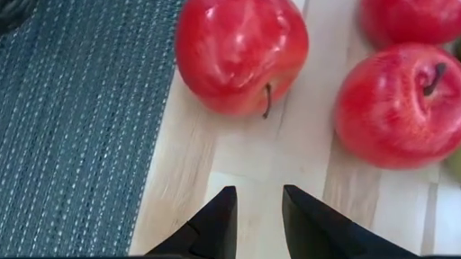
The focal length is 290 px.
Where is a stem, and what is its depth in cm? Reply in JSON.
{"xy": [440, 67], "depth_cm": 16.5}
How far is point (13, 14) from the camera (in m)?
0.163
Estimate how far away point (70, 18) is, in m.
0.206
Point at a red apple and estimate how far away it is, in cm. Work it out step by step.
Position in the image: (242, 32)
Endpoints: (176, 49), (307, 49)
Span in the image = 307 − 176 = 131 px
Physical span ≈ 7.7 cm
Distance from the camera = focal length × physical span / span in the image = 290 × 7.7 / 131 = 17.0 cm
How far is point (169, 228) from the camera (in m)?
0.203
